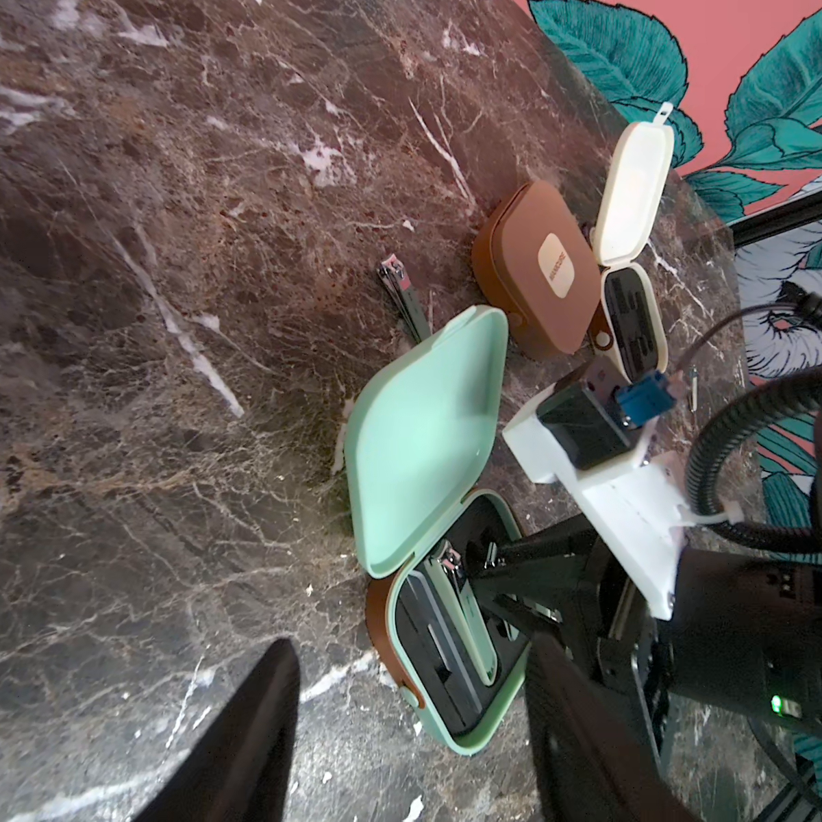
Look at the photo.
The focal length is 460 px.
The brown case at (532, 258): nearer than 30 in to the end effector's fingertips?
a. Yes b. No
-> a.
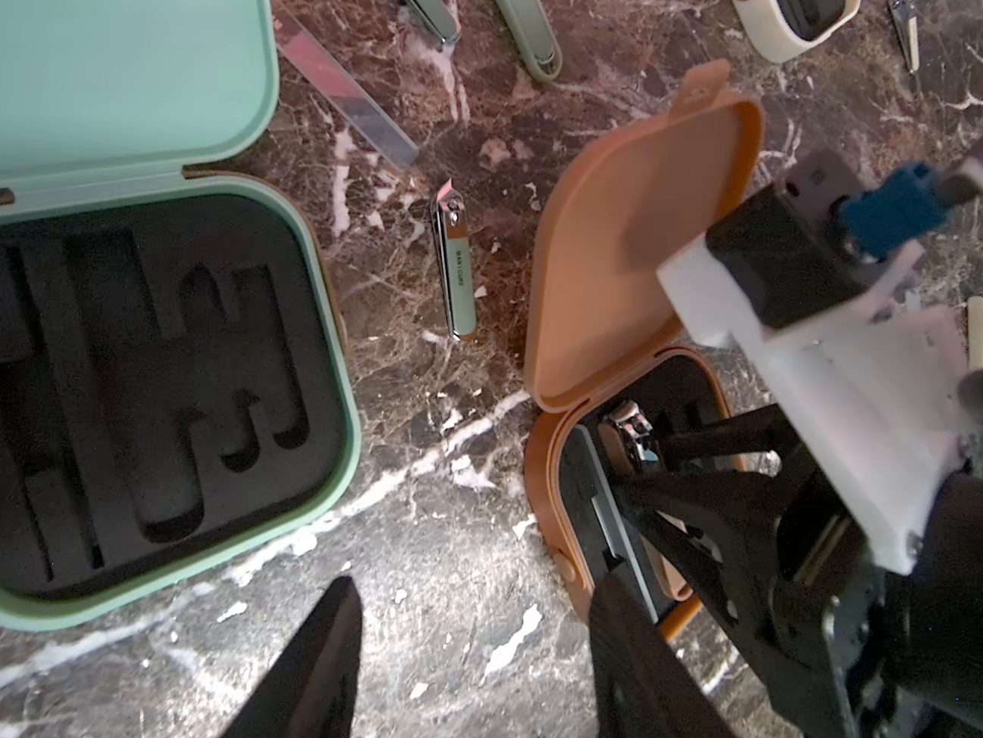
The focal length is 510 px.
The brown case at (658, 180): nearer than 3 in to the end effector's fingertips?
a. Yes b. No
-> b.
